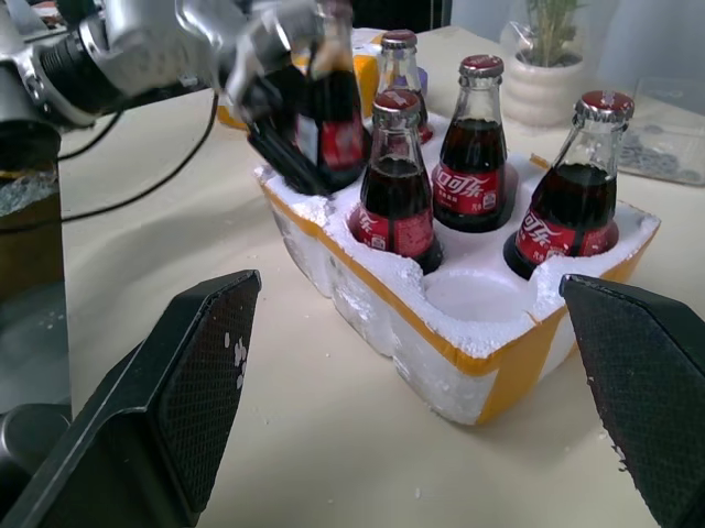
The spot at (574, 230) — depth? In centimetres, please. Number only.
25.4

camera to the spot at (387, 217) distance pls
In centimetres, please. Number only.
28.0

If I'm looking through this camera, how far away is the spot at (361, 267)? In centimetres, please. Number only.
27.2

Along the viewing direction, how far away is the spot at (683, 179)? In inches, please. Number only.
18.4

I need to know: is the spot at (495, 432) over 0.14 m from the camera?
yes

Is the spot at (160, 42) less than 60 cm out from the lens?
yes

